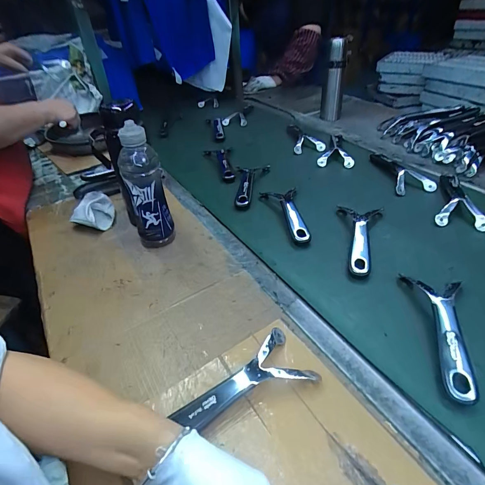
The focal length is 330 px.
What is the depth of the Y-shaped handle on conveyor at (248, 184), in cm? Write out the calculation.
Endpoints: (244, 168), (244, 209)
Real span ≈ 9.6 cm
Span in the image = 209 - 168 = 41 px
Distance from the camera = focal length × real span / span in the image = 330 × 9.6 / 41 = 77.3 cm
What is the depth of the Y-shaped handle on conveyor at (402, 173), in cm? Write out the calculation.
Endpoints: (369, 156), (437, 189)
Real span ≈ 17.4 cm
Span in the image = √((437 - 369)² + (189 - 156)²) = 76 px
Distance from the camera = focal length × real span / span in the image = 330 × 17.4 / 76 = 75.6 cm
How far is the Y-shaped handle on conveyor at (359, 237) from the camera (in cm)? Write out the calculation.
Endpoints: (360, 213), (355, 277)
Real span ≈ 11.4 cm
Span in the image = √((360 - 355)² + (277 - 213)²) = 64 px
Distance from the camera = focal length × real span / span in the image = 330 × 11.4 / 64 = 58.8 cm
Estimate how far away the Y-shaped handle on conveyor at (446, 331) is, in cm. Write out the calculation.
Endpoints: (418, 280), (471, 405)
Real span ≈ 17.5 cm
Span in the image = √((471 - 418)² + (405 - 280)²) = 136 px
Distance from the camera = focal length × real span / span in the image = 330 × 17.5 / 136 = 42.5 cm
